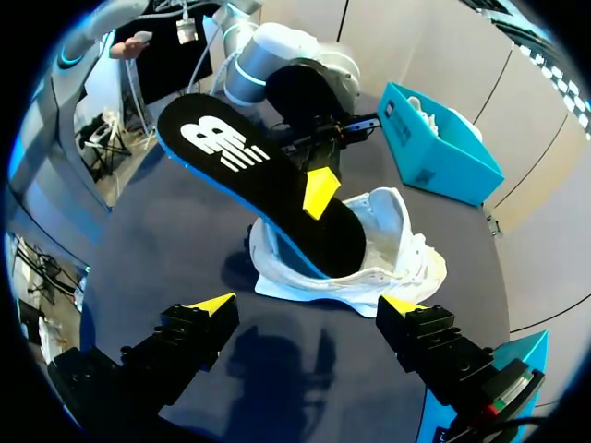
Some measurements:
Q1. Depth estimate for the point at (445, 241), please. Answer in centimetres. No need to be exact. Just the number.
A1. 34

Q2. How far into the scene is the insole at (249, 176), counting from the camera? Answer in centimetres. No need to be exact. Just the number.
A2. 11

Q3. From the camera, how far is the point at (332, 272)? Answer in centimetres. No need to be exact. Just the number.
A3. 17

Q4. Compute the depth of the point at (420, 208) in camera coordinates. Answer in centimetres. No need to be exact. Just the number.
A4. 37

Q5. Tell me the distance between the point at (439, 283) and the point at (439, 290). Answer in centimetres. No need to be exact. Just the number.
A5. 8

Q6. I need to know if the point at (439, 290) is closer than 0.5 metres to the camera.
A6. yes

